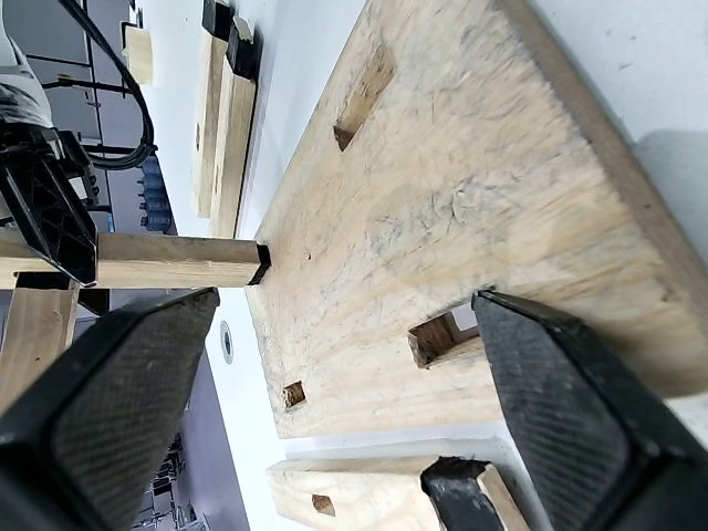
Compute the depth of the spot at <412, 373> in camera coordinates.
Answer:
That's 12.1 centimetres.
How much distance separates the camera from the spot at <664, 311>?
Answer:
Estimated at 7.0 centimetres.
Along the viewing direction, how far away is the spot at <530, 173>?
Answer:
7.9 centimetres from the camera.
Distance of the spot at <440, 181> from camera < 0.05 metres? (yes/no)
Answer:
no
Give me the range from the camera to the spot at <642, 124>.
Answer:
Roughly 7.5 centimetres from the viewpoint.
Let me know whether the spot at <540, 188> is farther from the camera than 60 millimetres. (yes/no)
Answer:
yes
